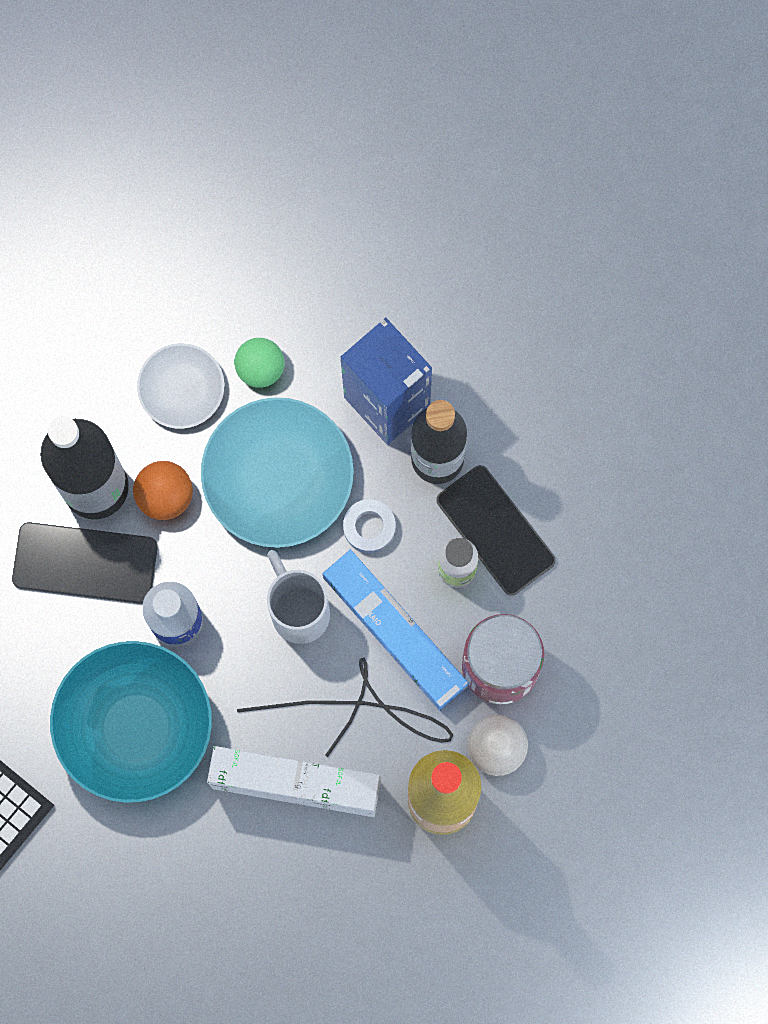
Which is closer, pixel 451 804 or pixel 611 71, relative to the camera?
pixel 451 804

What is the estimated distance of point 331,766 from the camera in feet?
9.590

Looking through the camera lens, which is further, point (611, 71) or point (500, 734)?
point (611, 71)

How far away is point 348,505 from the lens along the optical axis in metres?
3.071

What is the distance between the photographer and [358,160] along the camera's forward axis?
3.144m

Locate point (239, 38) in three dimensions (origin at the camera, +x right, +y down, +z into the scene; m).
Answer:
(-0.168, -0.552, 3.172)

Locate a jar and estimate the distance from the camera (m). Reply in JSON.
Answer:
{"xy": [502, 658], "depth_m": 2.911}

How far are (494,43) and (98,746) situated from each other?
932mm

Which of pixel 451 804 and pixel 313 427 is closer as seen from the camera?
pixel 451 804

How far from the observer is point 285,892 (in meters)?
2.993

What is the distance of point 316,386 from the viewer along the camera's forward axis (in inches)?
121.88

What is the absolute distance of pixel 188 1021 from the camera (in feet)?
9.739

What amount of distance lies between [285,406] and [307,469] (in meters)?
0.075

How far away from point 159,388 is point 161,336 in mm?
62

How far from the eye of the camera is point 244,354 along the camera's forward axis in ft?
10.006

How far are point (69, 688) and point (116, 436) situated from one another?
0.299 metres

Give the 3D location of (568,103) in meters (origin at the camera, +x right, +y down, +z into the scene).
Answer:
(0.214, -0.473, 3.155)

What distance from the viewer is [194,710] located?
300.4cm
